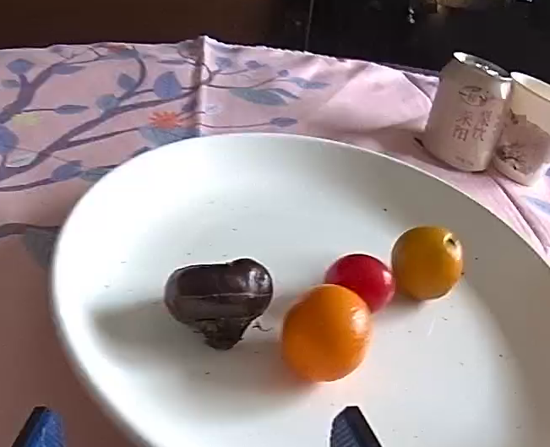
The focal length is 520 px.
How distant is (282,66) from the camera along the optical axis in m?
0.53

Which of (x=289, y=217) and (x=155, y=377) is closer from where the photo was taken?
(x=155, y=377)

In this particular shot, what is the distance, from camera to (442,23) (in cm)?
111.7

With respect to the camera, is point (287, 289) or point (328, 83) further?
point (328, 83)

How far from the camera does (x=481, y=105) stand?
39.4 centimetres

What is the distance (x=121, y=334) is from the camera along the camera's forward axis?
196 mm

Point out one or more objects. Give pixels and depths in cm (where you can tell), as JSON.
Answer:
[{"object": "dark brown water chestnut", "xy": [220, 293]}, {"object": "red cherry tomato", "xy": [363, 280]}, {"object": "paper cup", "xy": [536, 129], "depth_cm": 40.2}, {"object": "white plate", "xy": [481, 406], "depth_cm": 21.0}, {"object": "drink can", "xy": [466, 113], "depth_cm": 40.1}]

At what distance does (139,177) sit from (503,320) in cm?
20.8

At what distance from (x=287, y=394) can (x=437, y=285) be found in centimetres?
10.0

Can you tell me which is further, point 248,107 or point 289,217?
point 248,107

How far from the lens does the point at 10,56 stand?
45.2 centimetres

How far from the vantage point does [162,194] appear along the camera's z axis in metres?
0.27

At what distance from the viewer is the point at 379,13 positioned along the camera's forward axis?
3.515 feet

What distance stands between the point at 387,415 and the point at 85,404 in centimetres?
12.0

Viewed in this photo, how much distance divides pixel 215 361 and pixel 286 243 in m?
0.10

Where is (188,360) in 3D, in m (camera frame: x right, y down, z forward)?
(-0.034, 0.054, 0.199)

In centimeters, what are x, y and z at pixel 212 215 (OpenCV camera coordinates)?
(-3.4, -0.4, 28.2)

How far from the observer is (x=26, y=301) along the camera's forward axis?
0.697ft
